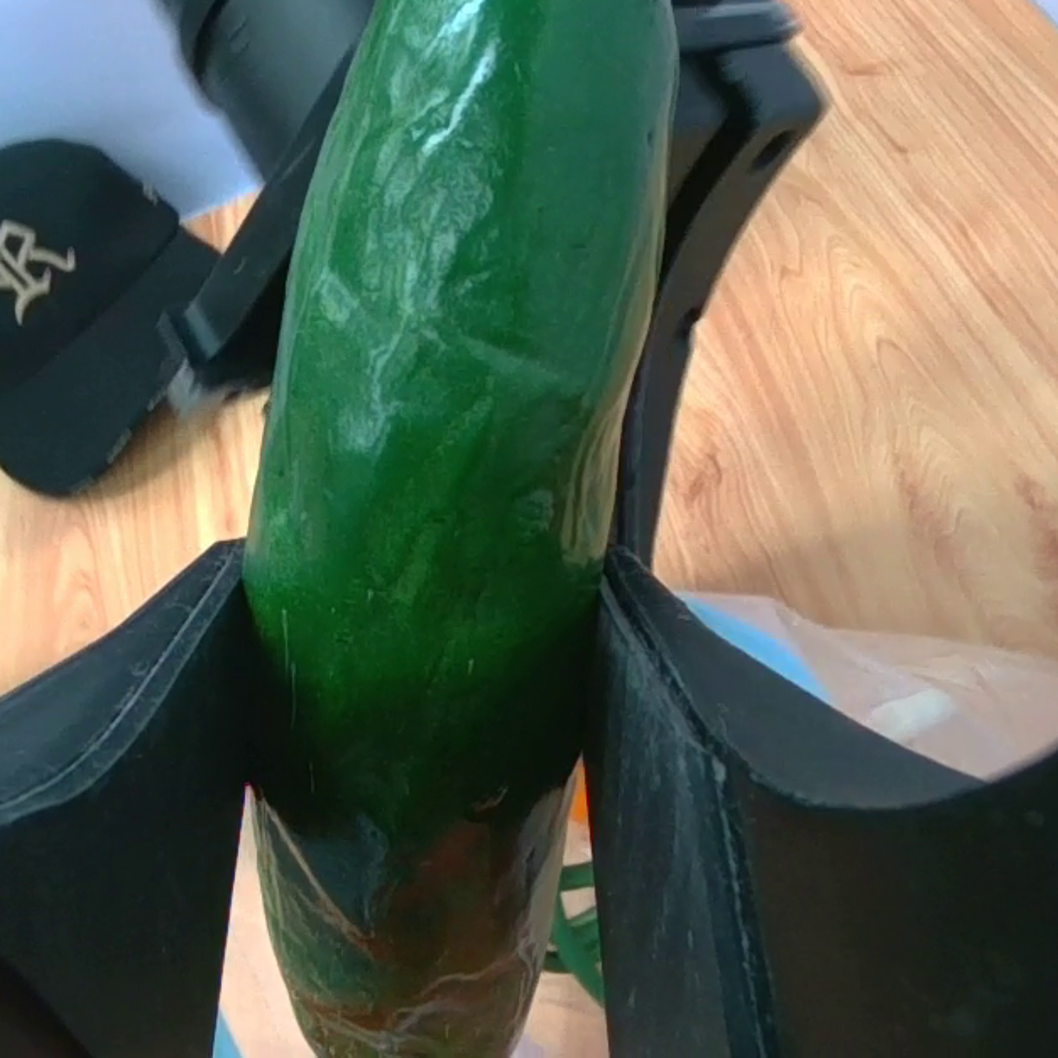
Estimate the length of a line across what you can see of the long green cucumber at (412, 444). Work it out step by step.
Real size ≈ 3.8 cm
Endpoints: (268, 421), (613, 478)
Apparent size = √((613 − 268)² + (478 − 421)²) = 350 px
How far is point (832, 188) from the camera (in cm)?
51.8
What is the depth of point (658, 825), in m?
0.088
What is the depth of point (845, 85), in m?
0.549
